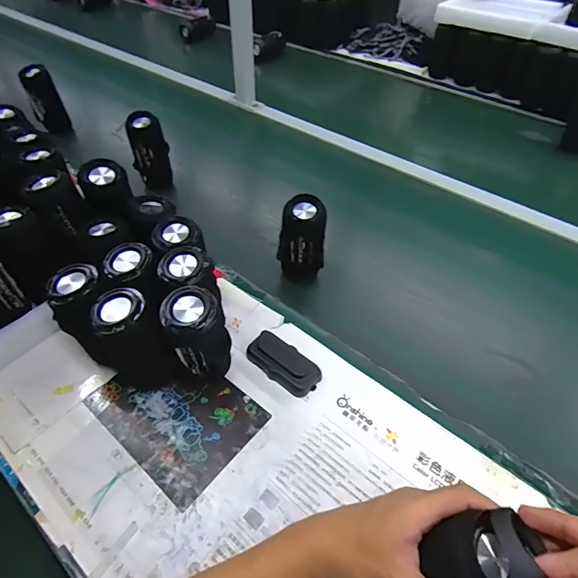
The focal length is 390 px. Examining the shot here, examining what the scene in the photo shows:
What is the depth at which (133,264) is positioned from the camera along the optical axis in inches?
19.34

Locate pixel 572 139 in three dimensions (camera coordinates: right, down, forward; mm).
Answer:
(752, -396, 1048)

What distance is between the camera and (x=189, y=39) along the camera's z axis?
158.8 centimetres

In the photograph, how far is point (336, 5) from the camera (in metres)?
1.431

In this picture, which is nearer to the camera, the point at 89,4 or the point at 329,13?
the point at 329,13

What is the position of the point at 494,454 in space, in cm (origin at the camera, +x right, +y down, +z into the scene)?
(24.5, 19.8, 47.2)

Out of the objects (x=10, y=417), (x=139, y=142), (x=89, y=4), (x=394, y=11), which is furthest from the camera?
(x=89, y=4)

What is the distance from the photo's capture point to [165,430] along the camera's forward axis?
491 millimetres

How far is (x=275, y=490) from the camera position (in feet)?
1.465

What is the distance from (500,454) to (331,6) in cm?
156.3

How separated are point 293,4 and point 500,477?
1592 mm

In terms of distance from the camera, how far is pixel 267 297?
2.064 ft

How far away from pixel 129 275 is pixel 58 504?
265mm

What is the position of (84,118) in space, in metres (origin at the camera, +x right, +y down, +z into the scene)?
(-0.549, -0.460, 1.062)

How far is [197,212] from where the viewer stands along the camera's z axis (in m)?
1.503

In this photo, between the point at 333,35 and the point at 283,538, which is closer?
the point at 283,538

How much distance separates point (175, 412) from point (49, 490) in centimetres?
15.5

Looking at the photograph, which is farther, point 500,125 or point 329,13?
point 329,13

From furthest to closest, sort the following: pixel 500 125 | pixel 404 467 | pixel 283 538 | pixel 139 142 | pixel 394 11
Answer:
pixel 394 11 > pixel 500 125 > pixel 139 142 > pixel 404 467 > pixel 283 538

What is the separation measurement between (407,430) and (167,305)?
0.328 metres

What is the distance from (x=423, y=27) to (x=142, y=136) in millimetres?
1364

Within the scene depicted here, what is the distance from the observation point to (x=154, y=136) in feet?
2.565

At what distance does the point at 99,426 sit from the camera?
19.40 inches
